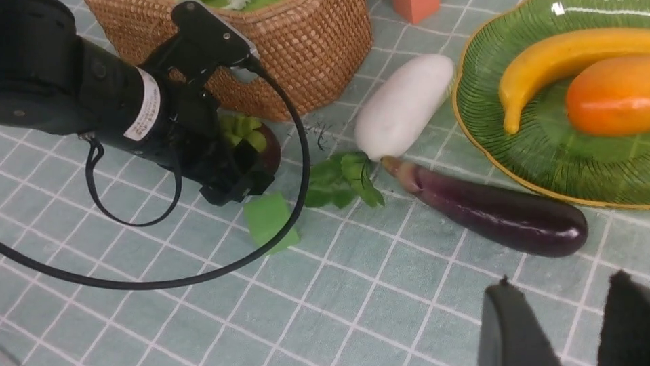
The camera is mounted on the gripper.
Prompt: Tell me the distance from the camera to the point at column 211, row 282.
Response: From the viewpoint of this photo, the point at column 211, row 282 is 52.0 centimetres away.

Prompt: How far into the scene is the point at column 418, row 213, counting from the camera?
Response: The point at column 418, row 213 lies at roughly 51.8 centimetres from the camera.

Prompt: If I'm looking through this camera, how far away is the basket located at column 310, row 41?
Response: The distance from the camera to the basket located at column 310, row 41 comes out to 54.1 centimetres.

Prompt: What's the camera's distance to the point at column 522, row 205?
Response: From the look of it, the point at column 522, row 205 is 46.0 centimetres from the camera.

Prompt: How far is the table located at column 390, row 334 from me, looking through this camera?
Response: The distance from the camera to the table located at column 390, row 334 is 46.2 centimetres.

